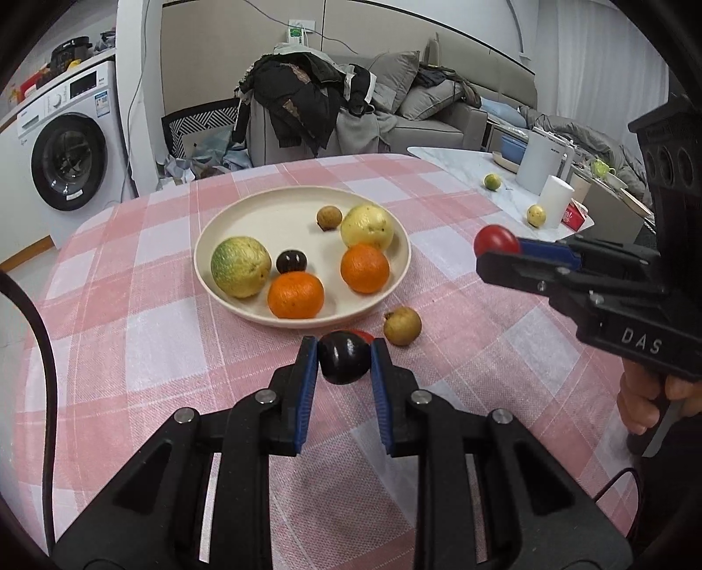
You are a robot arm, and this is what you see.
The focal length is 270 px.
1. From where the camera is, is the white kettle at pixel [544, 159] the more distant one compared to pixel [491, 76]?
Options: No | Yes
No
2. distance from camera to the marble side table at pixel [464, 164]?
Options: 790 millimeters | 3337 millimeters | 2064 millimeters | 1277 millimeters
790 millimeters
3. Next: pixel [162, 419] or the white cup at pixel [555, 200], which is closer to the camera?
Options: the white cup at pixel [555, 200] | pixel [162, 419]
pixel [162, 419]
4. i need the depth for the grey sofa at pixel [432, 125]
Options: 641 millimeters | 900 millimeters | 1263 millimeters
1263 millimeters
